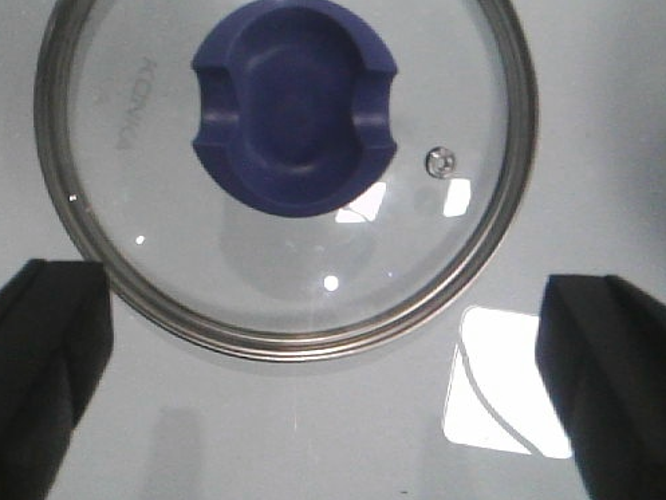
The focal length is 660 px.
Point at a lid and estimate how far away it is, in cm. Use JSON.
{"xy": [286, 111], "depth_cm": 18.8}
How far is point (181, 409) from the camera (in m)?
0.236
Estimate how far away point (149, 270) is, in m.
0.235
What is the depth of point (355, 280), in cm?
24.0
